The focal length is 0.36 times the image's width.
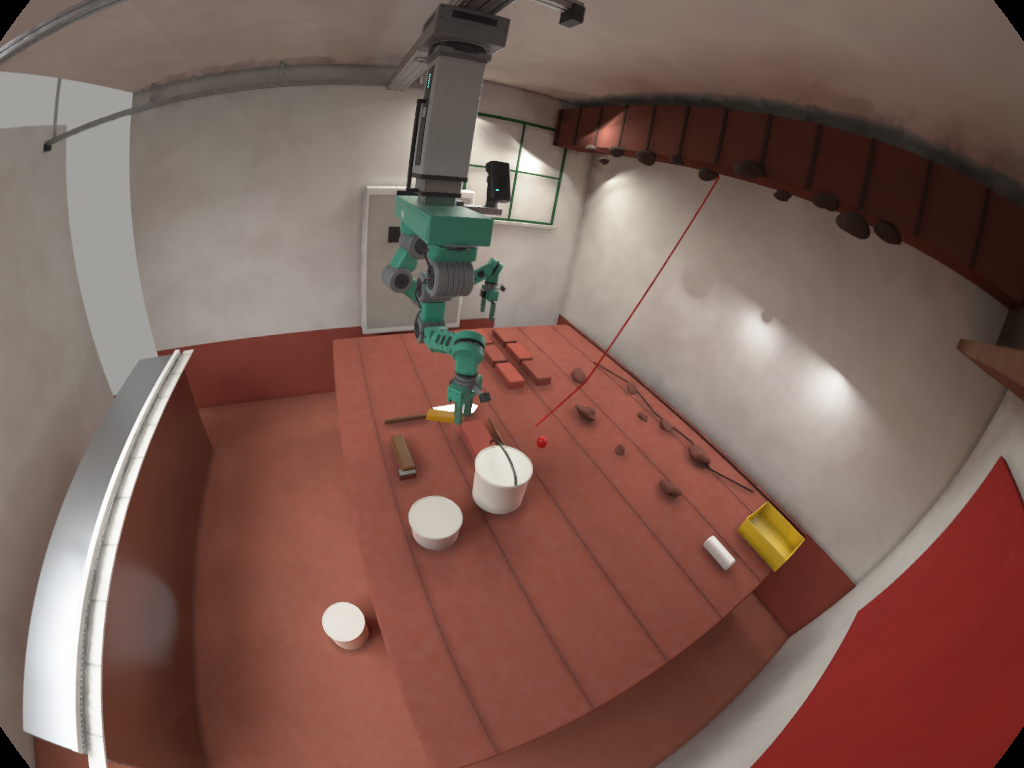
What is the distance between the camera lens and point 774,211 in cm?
154.2

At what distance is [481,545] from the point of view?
47.82 inches

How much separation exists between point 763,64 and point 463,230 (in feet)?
4.38

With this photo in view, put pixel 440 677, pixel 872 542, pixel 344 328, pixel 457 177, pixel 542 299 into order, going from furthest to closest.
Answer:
pixel 542 299 → pixel 344 328 → pixel 872 542 → pixel 457 177 → pixel 440 677

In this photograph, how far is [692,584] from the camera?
1.15m

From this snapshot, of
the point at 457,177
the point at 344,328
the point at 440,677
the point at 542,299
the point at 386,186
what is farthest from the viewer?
the point at 542,299

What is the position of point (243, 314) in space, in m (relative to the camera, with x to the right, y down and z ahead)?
(-2.023, -0.524, 2.258)

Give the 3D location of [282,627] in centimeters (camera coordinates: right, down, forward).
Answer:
(-113.3, 120.2, 130.8)

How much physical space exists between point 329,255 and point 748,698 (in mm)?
3728

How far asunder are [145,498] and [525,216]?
10.511 ft

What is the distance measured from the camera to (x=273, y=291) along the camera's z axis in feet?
7.52

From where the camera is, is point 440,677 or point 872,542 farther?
point 872,542

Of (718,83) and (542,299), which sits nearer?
(718,83)

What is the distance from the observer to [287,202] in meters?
2.01

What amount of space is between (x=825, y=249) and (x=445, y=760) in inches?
99.17

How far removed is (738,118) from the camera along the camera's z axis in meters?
1.22

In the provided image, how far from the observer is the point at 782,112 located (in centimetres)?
113.2

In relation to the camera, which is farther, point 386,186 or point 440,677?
point 386,186

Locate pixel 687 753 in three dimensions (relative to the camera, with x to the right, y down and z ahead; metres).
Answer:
(0.764, 1.609, 0.903)

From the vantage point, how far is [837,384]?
137.7 centimetres

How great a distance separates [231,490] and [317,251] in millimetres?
1763

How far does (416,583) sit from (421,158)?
1328 millimetres

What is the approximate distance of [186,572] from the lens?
126.3 centimetres
